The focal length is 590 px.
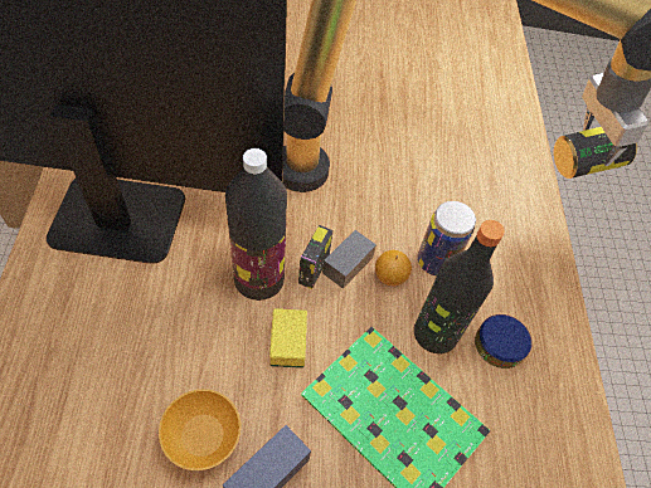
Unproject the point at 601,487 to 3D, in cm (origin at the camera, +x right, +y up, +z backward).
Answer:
(40.4, -35.8, -87.2)

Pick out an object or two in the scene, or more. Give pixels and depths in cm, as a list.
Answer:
- jar [446, 235]: 95.8 cm
- can [588, 154]: 98.4 cm
- block [267, 472]: 79.4 cm
- bottle [458, 292]: 81.4 cm

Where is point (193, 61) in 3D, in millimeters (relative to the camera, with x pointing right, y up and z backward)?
(-168, 232, -747)

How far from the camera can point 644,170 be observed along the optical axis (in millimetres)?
2504

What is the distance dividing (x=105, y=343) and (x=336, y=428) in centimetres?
39.4

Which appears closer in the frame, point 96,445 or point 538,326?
point 96,445

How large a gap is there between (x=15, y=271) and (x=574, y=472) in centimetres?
95.7

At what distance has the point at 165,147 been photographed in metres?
0.889

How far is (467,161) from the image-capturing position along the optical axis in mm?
1215

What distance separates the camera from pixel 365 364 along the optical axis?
94.1 cm

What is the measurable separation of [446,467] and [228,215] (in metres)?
0.484

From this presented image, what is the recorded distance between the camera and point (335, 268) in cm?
99.7

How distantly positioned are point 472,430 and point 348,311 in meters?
0.272

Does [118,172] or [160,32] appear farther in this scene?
[118,172]

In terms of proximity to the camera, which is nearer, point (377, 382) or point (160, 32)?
point (160, 32)

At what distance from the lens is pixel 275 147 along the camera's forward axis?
86.0 cm

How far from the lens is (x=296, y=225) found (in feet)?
3.587

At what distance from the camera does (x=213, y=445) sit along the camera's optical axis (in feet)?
2.806
